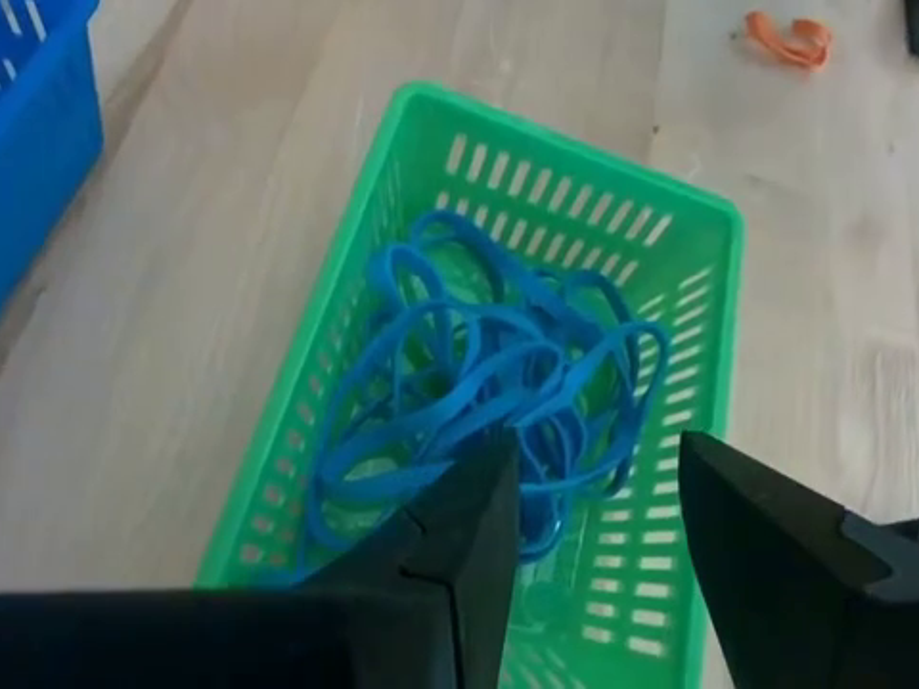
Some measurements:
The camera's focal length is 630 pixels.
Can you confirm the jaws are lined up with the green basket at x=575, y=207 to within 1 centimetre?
No.
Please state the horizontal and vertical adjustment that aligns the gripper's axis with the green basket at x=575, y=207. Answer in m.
0.002 to the right, 0.027 up
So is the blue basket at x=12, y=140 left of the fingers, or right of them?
left
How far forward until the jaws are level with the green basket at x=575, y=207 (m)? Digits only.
0.111
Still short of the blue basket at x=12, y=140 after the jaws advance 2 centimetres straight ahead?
Yes.
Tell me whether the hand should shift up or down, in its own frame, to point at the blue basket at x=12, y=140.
up
